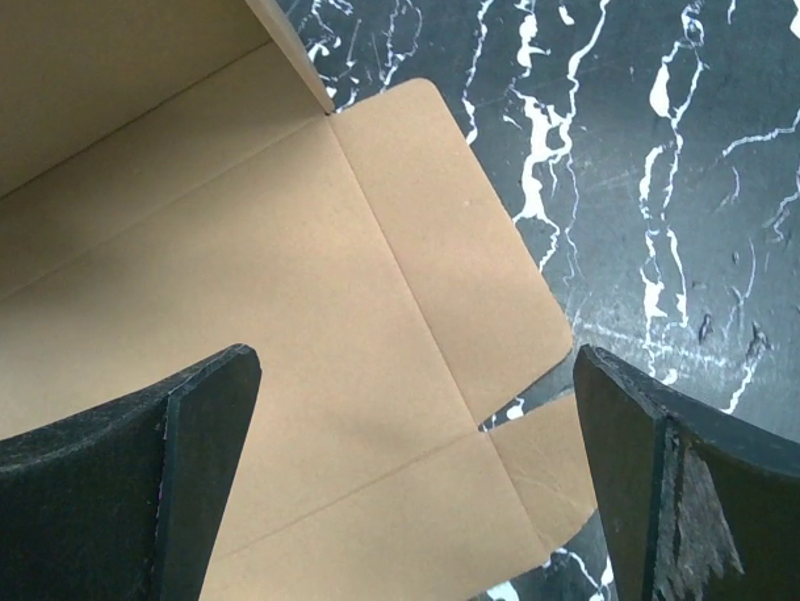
<question>Would moving the gripper 9 cm in its pointing direction leave it still before the cardboard seen at (x=284, y=229)?</question>
<answer>Yes</answer>
<question>Give me the side offset to the cardboard seen at (x=284, y=229), measured from the fingertips. Report lengths in centimetres. Just the number. Positive means right.</question>
<answer>-7.2</answer>
